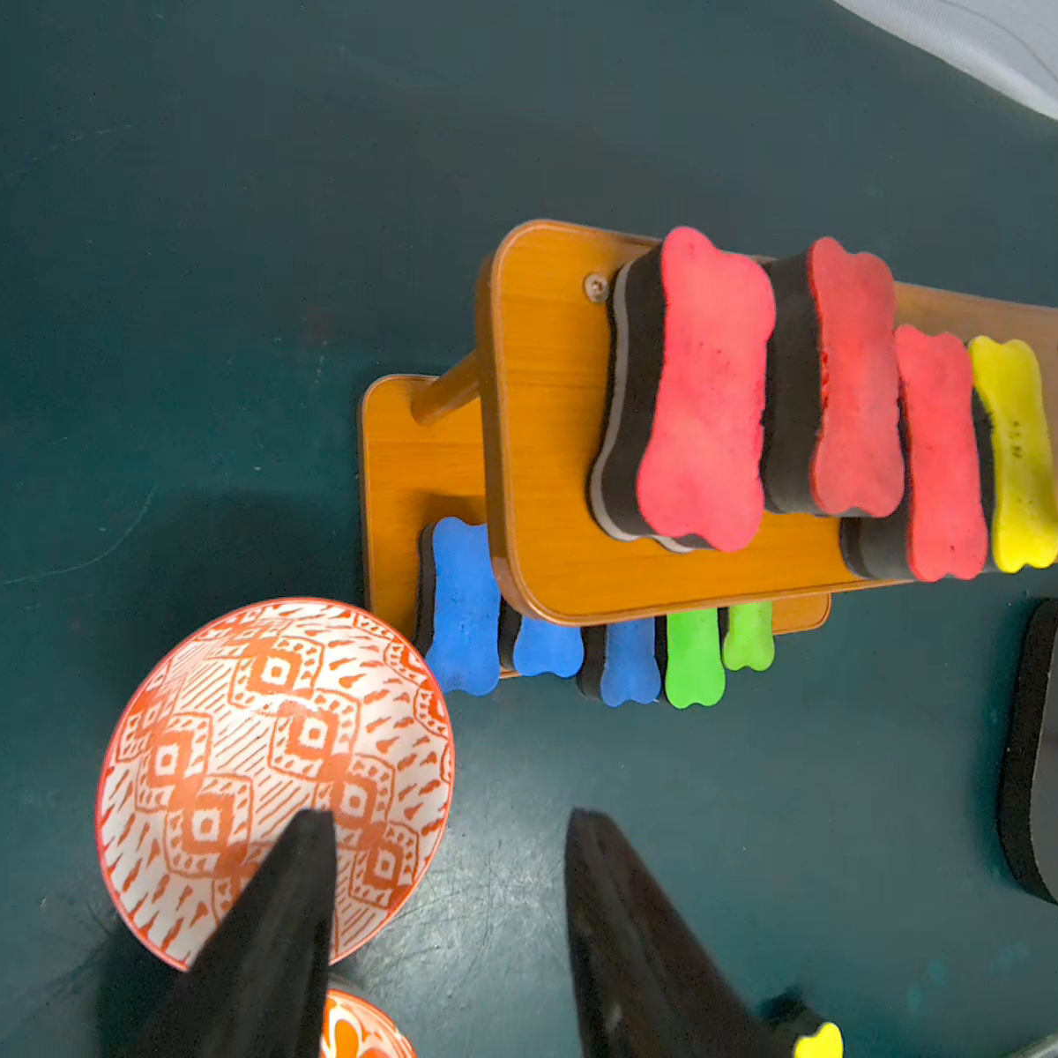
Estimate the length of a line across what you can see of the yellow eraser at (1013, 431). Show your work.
True size ≈ 6.5 cm
Edge pixels: (1004, 343), (1029, 564)
Size in pixels = √((1029 - 1004)² + (564 - 343)²) = 222 px
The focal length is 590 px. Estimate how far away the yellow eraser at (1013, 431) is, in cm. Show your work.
Depth = focal length · true size / size in pixels = 590 · 6.5 / 222 = 17.3 cm
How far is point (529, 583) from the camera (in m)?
0.140
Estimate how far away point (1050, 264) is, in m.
0.524
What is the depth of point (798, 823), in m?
0.357
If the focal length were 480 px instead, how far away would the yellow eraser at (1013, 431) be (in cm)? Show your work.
Depth = focal length · true size / size in pixels = 480 · 6.5 / 222 = 14.1 cm
